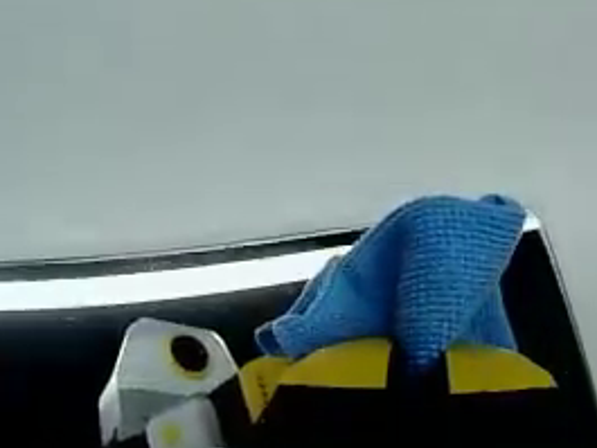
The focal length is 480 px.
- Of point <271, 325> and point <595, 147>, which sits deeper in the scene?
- point <595, 147>
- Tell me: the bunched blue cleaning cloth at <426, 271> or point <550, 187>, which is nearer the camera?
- the bunched blue cleaning cloth at <426, 271>
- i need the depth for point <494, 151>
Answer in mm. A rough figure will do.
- 172 millimetres
